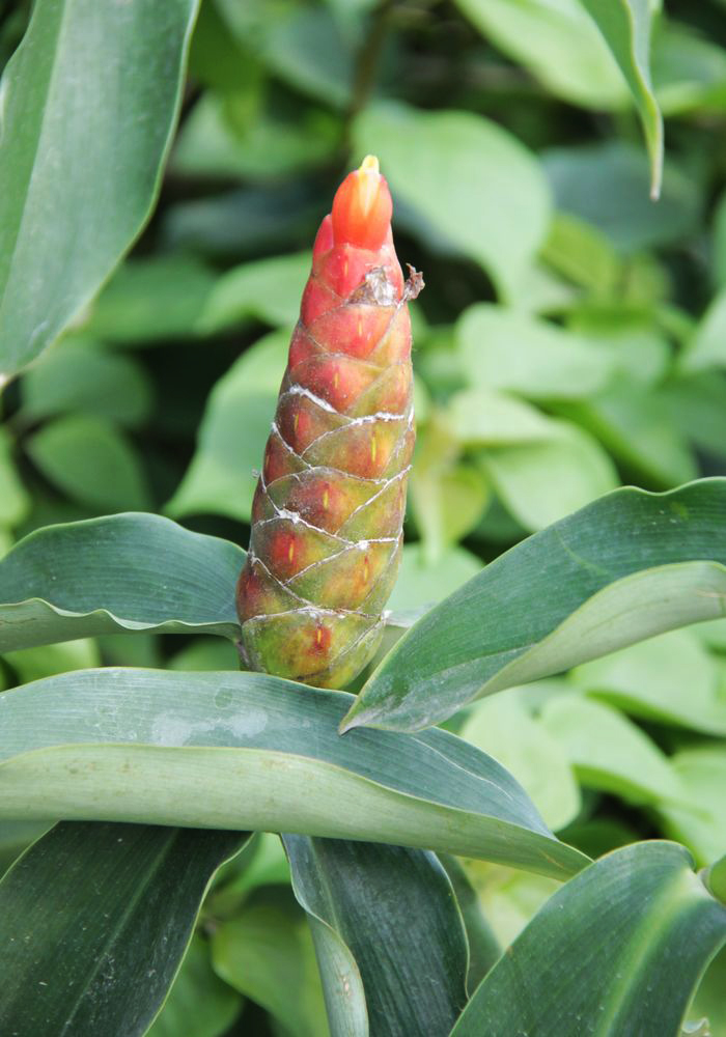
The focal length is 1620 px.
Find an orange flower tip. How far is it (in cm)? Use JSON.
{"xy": [362, 207], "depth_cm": 34.7}
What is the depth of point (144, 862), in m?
0.396
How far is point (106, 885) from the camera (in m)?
0.392
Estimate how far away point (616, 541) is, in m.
0.376
